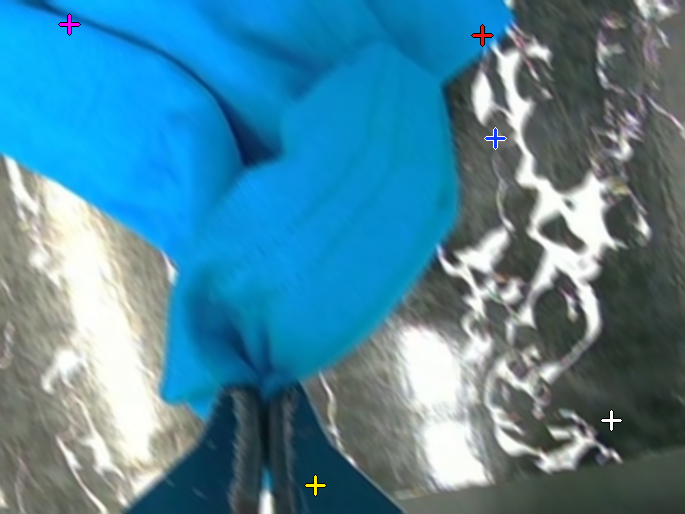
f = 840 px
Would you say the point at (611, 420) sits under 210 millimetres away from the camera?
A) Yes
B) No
B
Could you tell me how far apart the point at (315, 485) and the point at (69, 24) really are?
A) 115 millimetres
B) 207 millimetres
B
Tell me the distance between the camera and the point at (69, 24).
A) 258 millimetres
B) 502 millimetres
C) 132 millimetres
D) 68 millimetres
A
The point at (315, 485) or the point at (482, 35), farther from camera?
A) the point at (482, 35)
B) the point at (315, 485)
A
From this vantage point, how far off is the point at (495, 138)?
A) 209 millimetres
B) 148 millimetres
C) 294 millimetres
C
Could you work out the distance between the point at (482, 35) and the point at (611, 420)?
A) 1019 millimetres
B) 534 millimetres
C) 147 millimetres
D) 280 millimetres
C
